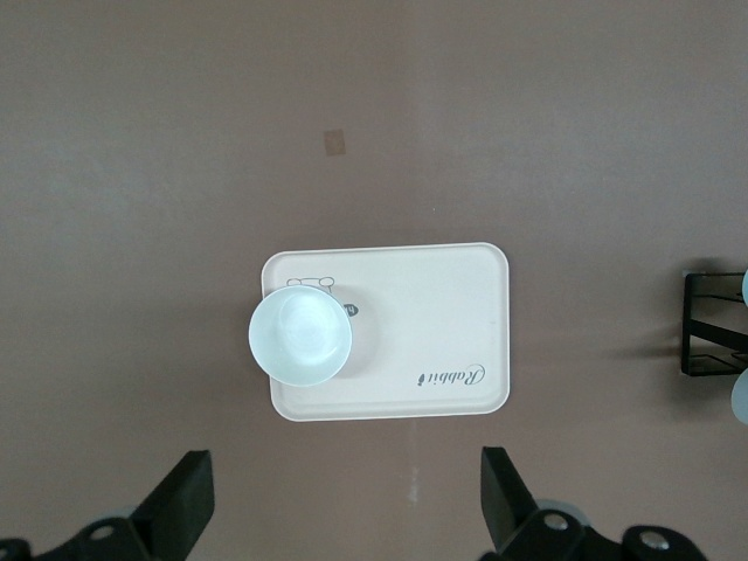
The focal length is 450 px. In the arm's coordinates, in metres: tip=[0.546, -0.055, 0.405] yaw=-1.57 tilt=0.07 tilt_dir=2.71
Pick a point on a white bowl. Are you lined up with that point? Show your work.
White bowl: pixel (299, 326)
Spot straight below the gripper: (378, 286)
Gap right in the image ≈ -0.099 m
Gap up in the image ≈ -0.046 m
Image right, in the arm's axes = (cos(yaw), sin(yaw)) = (cos(-1.57), sin(-1.57)) = (0.001, -1.000)
Image up, in the arm's axes = (-sin(yaw), cos(yaw)) = (1.000, 0.001)
Move = gap right × image right + gap up × image up = -0.099 × (0.001, -1.000) + (-0.046) × (1.000, 0.001) = (-0.046, 0.099) m
New position = tip + move = (0.546, -0.055) + (-0.046, 0.099) = (0.500, 0.044) m
Length of the move = √((-0.046)² + 0.099²) = 0.109 m
Lined up (within 0.02 m)? 0.109 ≥ 0.02, so no
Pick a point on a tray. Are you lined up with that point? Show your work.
Tray: pixel (427, 306)
Spot straight below the gripper: (378, 286)
Gap right in the image ≈ 0.060 m
Gap up in the image ≈ -0.027 m
Image right, in the arm's axes = (cos(yaw), sin(yaw)) = (cos(-1.57), sin(-1.57)) = (0.001, -1.000)
Image up, in the arm's axes = (-sin(yaw), cos(yaw)) = (1.000, 0.001)
Move = gap right × image right + gap up × image up = 0.060 × (0.001, -1.000) + (-0.027) × (1.000, 0.001) = (-0.027, -0.060) m
New position = tip + move = (0.546, -0.055) + (-0.027, -0.060) = (0.519, -0.115) m
Length of the move = √((-0.027)² + (-0.060)²) = 0.066 m
Lined up (within 0.02 m)? 0.066 ≥ 0.02, so no
